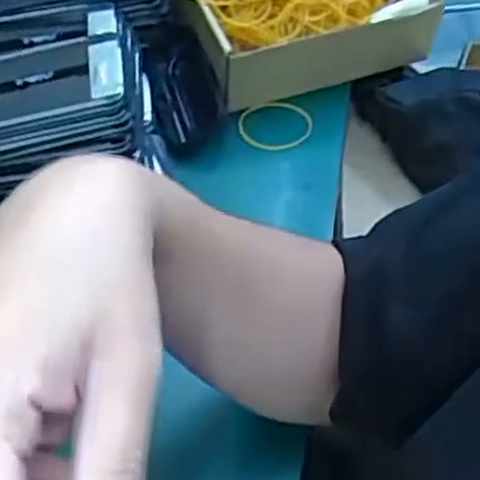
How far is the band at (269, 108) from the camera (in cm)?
60.4
